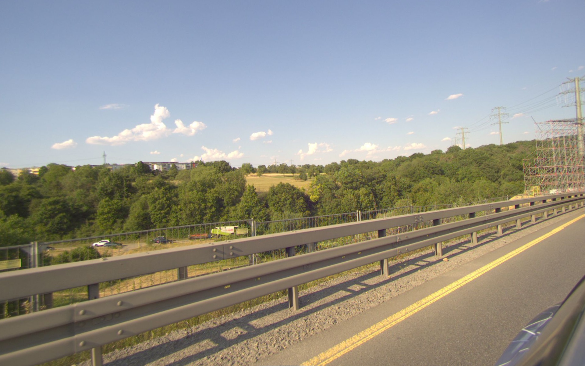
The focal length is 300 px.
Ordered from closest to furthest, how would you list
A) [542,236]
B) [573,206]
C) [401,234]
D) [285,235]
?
[542,236]
[401,234]
[573,206]
[285,235]

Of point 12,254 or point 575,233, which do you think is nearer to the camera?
point 575,233

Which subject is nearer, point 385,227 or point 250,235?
point 250,235

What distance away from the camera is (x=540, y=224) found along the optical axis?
10.2m

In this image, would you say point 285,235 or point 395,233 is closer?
point 395,233

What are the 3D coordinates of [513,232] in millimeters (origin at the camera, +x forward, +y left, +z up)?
(8656, -6441, -1448)

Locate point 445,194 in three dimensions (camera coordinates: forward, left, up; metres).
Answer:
(75.54, -39.11, -3.49)

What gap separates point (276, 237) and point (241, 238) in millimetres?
6631

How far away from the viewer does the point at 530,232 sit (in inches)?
338

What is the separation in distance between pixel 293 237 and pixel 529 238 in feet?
168

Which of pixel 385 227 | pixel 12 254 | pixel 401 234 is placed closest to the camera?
pixel 401 234

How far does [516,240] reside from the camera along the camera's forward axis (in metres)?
7.37

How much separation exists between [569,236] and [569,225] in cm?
280

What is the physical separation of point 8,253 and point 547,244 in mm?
35851

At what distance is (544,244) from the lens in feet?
22.8

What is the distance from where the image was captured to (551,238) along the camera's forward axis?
770 centimetres

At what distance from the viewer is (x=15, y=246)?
2572 centimetres

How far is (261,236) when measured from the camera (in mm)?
60271

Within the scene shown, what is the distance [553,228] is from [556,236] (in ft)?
5.06

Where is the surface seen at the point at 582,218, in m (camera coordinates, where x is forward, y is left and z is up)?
(11.61, -11.29, -1.45)

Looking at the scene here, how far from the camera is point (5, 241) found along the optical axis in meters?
26.0

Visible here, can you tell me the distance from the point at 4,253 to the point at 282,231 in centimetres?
3854

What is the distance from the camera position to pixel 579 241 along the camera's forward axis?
738 cm
